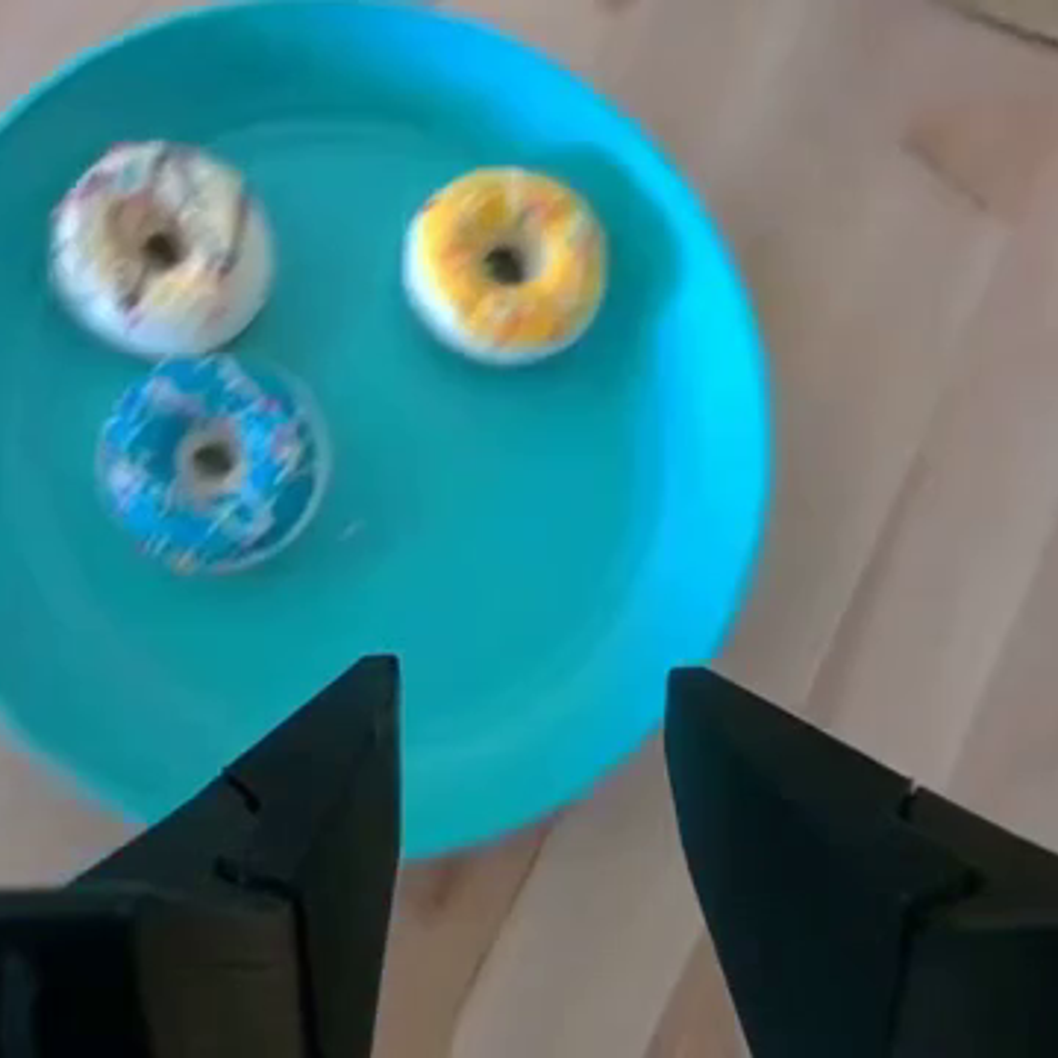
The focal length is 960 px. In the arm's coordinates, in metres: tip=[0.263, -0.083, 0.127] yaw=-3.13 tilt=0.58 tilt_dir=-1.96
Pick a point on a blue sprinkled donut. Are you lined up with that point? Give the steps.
Blue sprinkled donut: at (213, 445)
Going straight down, the gripper lands at: (378, 707)
Error right in the image ≈ -0.040 m
Error up in the image ≈ 0.057 m
Image right, in the arm's axes = (cos(yaw), sin(yaw)) = (cos(-3.13), sin(-3.13)) = (-1.000, -0.012)
Image up, in the arm's axes = (-sin(yaw), cos(yaw)) = (0.012, -1.000)
Move = error right · image right + error up · image up = -0.040 · (-1.000, -0.012) + 0.057 · (0.012, -1.000) = (0.041, -0.057) m
Target = tip + move = (0.263, -0.083) + (0.041, -0.057) = (0.304, -0.140) m
Distance to move = √(0.041² + (-0.057)²) = 0.070 m
Lined up (within 0.02 m)? 0.070 ≥ 0.02, so no
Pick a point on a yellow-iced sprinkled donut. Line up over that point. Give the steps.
Yellow-iced sprinkled donut: at (506, 251)
Going straight down, the gripper lands at: (378, 707)
Error right in the image ≈ 0.027 m
Error up in the image ≈ 0.110 m
Image right, in the arm's axes = (cos(yaw), sin(yaw)) = (cos(-3.13), sin(-3.13)) = (-1.000, -0.012)
Image up, in the arm's axes = (-sin(yaw), cos(yaw)) = (0.012, -1.000)
Move = error right · image right + error up · image up = 0.027 · (-1.000, -0.012) + 0.110 · (0.012, -1.000) = (-0.026, -0.110) m
Target = tip + move = (0.263, -0.083) + (-0.026, -0.110) = (0.237, -0.193) m
Distance to move = √((-0.026)² + (-0.110)²) = 0.113 m
Lined up before moving (within 0.02 m)? 0.113 ≥ 0.02, so no
